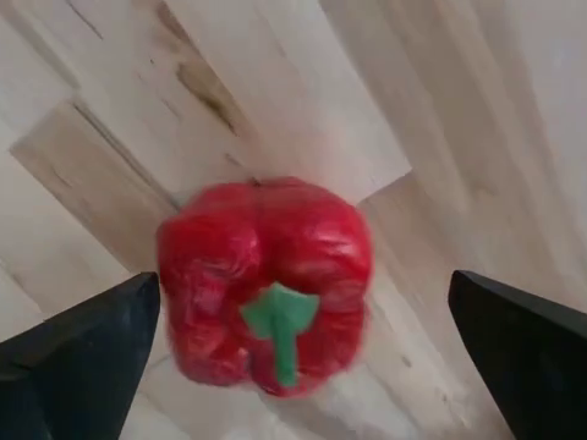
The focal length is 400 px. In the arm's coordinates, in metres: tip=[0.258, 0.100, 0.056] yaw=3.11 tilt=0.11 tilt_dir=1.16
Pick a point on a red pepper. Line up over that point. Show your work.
Red pepper: at (267, 284)
Going straight down, the gripper lands at: (313, 289)
Offset right in the picture ≈ -0.013 m
Offset up in the picture ≈ 0.004 m
Picture right, in the arm's axes = (cos(yaw), sin(yaw)) = (cos(3.11), sin(3.11)) = (-1.000, 0.032)
Picture up, in the arm's axes = (-sin(yaw), cos(yaw)) = (-0.032, -1.000)
Move = offset right × picture right + offset up × picture up = -0.013 × (-1.000, 0.032) + 0.004 × (-0.032, -1.000) = (0.013, -0.004) m
Target = tip + move = (0.258, 0.100) + (0.013, -0.004) = (0.271, 0.096) m
Length of the move = √(0.013² + (-0.004)²) = 0.014 m
Lined up before moving (within 0.02 m)? 0.014 < 0.02, so yes
